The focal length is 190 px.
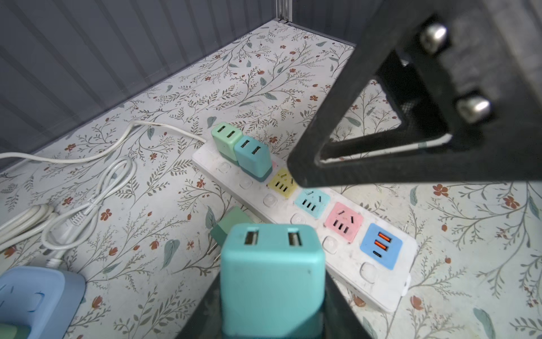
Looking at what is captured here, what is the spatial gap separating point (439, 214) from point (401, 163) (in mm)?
246

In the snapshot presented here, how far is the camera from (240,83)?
1.424 feet

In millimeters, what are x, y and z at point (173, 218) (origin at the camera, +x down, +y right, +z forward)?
(66, -140, 271)

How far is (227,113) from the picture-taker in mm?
382

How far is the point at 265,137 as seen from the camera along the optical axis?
1.112 feet

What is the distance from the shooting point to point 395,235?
206 mm

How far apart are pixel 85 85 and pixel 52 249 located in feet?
1.099

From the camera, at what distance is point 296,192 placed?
0.243 m

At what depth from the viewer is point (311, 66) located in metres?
0.444

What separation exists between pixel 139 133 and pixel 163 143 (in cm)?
6.5

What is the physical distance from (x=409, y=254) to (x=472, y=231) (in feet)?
0.349

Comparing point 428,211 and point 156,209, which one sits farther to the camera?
point 156,209

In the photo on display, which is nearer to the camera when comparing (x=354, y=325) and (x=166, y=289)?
(x=354, y=325)

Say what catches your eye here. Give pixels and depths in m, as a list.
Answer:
- teal two-port plug [272,275]: 0.069 m
- white power strip [346,264]: 0.196 m
- blue plug [252,155]: 0.222 m
- green plug [227,138]: 0.239 m

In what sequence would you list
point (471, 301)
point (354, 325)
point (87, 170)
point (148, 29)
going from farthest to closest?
point (148, 29), point (87, 170), point (471, 301), point (354, 325)

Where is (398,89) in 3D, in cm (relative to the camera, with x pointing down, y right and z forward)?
(-4.5, 7.7, 11.6)

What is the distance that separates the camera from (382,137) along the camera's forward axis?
124mm

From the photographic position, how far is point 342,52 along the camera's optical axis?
18.24 inches
